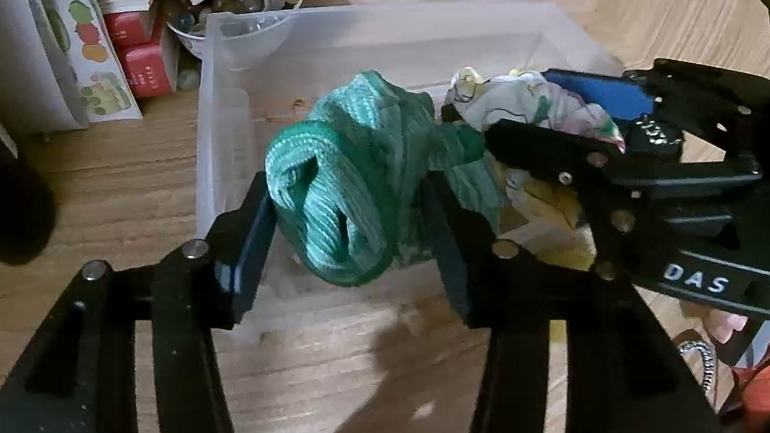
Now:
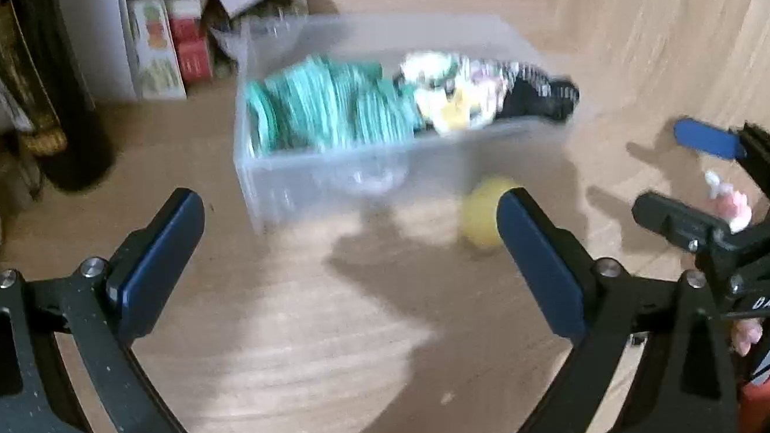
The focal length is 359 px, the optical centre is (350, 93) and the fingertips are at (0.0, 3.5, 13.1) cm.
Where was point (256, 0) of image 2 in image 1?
out of view
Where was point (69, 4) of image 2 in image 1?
out of view
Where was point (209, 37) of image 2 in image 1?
[169, 34]
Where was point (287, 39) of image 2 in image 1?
[274, 35]
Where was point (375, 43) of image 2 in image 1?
[390, 33]
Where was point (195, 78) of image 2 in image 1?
[152, 94]
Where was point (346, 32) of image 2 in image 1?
[353, 22]
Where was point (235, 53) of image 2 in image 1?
[202, 55]
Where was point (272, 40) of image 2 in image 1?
[254, 38]
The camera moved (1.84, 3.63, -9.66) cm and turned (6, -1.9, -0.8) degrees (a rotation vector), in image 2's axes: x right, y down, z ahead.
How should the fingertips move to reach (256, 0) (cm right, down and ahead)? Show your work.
Same point in image 1: out of view, so can't triangulate
Depth ≈ 33.8 cm
Right of the camera ≈ -9.3 cm
Down from the camera ≈ -9.2 cm
Offset = (right, down, depth) - fingertips = (-9.3, -9.2, 33.8) - (0.0, 3.5, 13.1) = (-9.3, -12.7, 20.7) cm
Between the fingers? no
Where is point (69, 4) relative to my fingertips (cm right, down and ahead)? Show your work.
Same point in image 1: out of view, so can't triangulate
Depth ≈ 21.7 cm
Right of the camera ≈ -22.8 cm
Down from the camera ≈ -7.2 cm
Offset = (right, down, depth) - fingertips = (-22.8, -7.2, 21.7) - (0.0, 3.5, 13.1) = (-22.8, -10.7, 8.6) cm
Between the fingers? no
